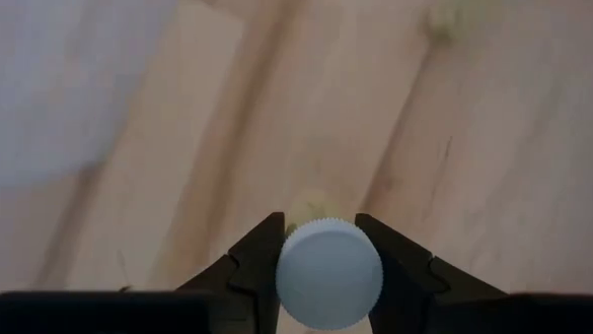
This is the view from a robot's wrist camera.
For the white cap at (328, 272) and the spot at (304, 210), which is farther from the camera? Reply in plain English.
The spot at (304, 210) sits farther back.

Let me know the depth of the spot at (273, 280). Reply in plain English.
Somewhere near 7.7 cm.

Of the two, the spot at (260, 203) and the spot at (442, 267), which is closest to the camera? Reply in plain English.
The spot at (442, 267) is nearer the lens.

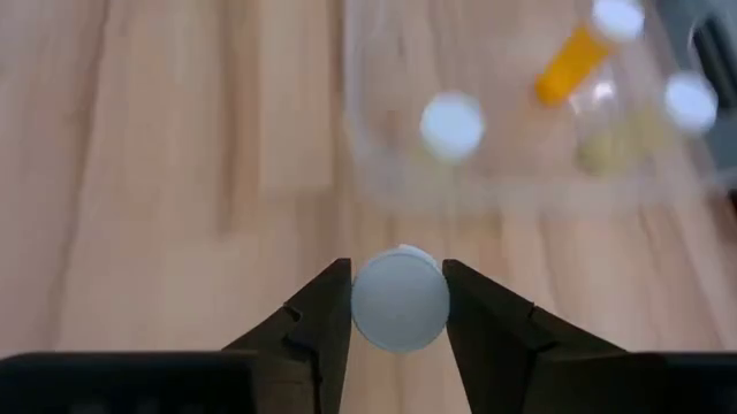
For the spot at (461, 293) and the spot at (244, 209), which is farther from the camera? Reply in plain English.
The spot at (244, 209) sits farther back.

Let me know the depth of the spot at (241, 173). Reply in plain English.
Somewhere near 20.9 cm.

Of the two, the spot at (441, 45) and the medicine bottle at (400, 298), which is closest to the camera? Reply in plain English.
The medicine bottle at (400, 298) is nearer the lens.

